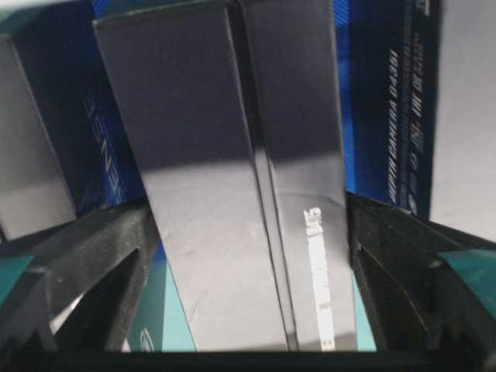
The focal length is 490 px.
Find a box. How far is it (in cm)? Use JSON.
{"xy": [174, 79], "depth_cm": 11.7}
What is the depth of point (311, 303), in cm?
15.7
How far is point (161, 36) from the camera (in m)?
0.11
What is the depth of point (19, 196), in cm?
13.0
